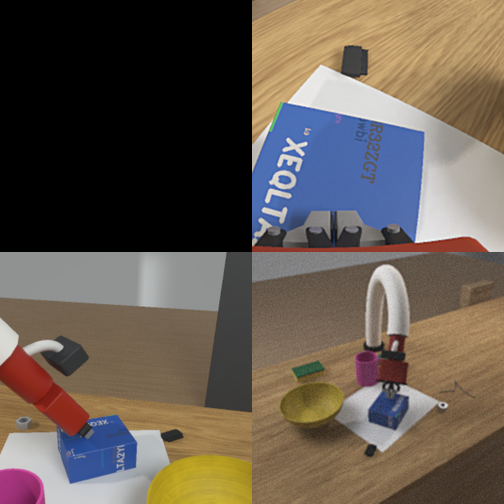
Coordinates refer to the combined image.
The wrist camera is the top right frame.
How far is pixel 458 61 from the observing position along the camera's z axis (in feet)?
0.919

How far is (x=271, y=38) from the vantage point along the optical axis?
0.253 metres

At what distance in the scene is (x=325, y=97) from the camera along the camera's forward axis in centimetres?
21.9

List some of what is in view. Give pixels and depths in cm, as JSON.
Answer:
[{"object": "plug", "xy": [355, 61], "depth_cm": 23.8}, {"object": "box", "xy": [331, 173], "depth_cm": 13.1}]

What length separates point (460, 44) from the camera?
300 mm

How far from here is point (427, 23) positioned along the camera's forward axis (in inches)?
12.30

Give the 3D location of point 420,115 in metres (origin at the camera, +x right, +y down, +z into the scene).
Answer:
(0.037, -0.009, 0.226)

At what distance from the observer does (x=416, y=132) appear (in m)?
0.154

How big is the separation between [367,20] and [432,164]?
18.6 centimetres

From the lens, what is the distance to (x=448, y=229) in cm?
17.5

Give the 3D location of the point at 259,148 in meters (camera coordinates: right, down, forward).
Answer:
(-0.089, 0.017, 0.182)

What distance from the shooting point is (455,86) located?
257 millimetres
